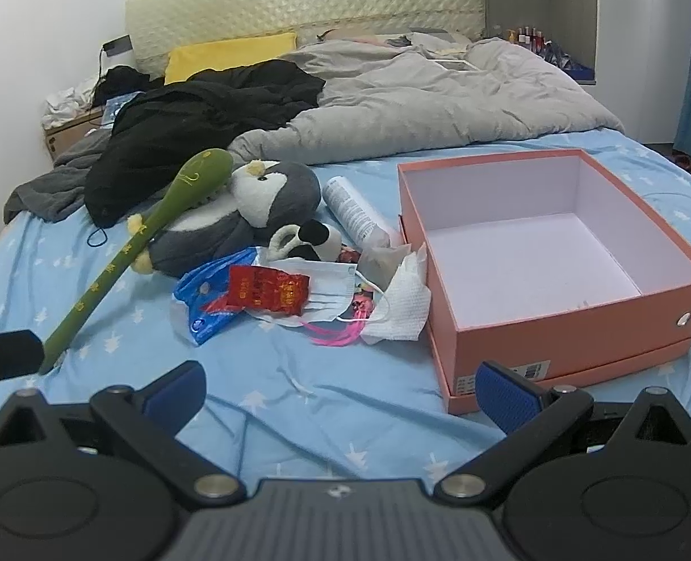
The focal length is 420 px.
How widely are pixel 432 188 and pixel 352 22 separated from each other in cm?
162.6

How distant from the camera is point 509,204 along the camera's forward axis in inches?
24.79

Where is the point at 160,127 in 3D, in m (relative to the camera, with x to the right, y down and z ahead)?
(-0.380, -0.312, 0.765)

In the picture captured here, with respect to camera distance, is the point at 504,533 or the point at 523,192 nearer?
the point at 504,533

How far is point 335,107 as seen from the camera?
0.874 metres

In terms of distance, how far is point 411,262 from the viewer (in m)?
0.488

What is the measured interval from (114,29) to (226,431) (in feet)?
7.462

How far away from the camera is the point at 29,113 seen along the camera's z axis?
4.922 ft

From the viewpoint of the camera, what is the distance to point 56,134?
1.640 meters

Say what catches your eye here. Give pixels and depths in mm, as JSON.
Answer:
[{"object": "penguin plush", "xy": [243, 213], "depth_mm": 630}, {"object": "face mask", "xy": [328, 287], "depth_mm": 536}, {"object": "pink box", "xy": [551, 259], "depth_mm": 557}]

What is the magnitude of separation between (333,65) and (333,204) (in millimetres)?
718

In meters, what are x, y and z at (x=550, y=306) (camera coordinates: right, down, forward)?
(0.258, 0.034, 0.487)

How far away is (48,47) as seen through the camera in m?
1.515

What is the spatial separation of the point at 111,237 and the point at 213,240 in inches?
12.89

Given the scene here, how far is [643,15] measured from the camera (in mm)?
1361

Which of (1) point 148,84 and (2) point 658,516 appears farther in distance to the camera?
(1) point 148,84

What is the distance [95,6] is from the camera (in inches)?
63.01

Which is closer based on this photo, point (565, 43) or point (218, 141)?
point (218, 141)
